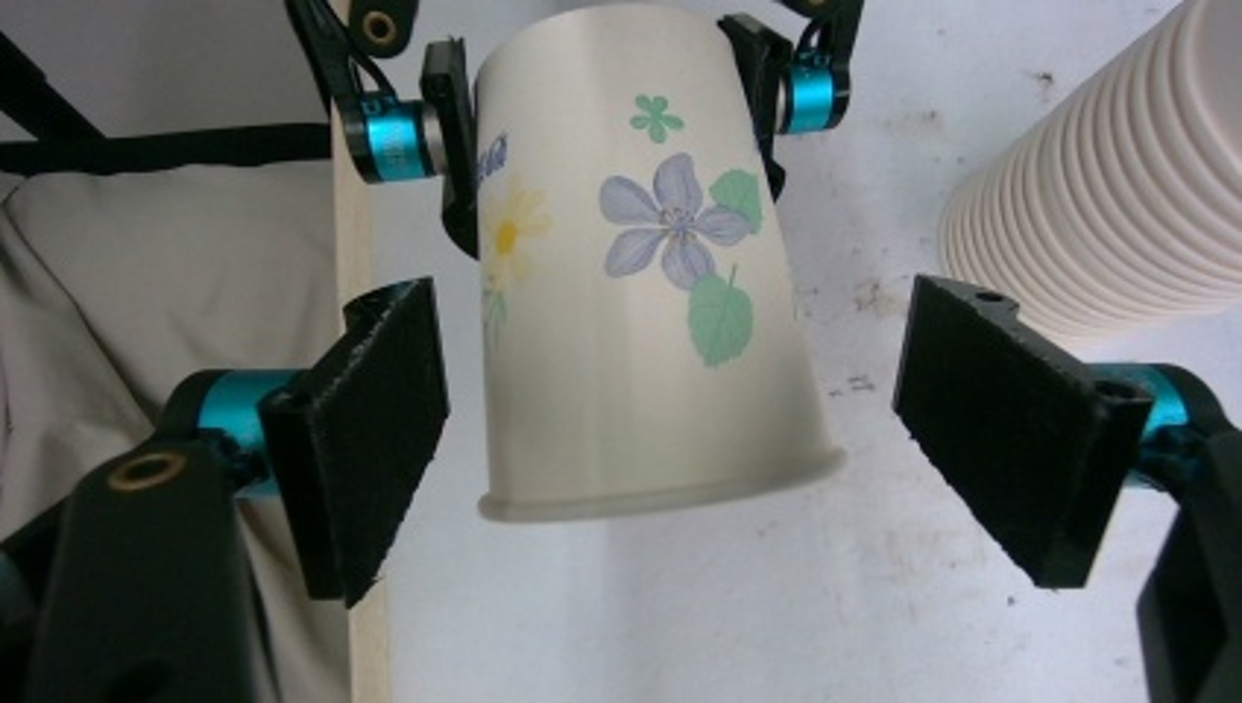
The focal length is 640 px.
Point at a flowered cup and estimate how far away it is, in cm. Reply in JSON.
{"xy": [654, 393], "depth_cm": 9.3}
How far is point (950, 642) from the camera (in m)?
0.200
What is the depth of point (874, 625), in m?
0.200
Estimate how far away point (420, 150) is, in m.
0.124
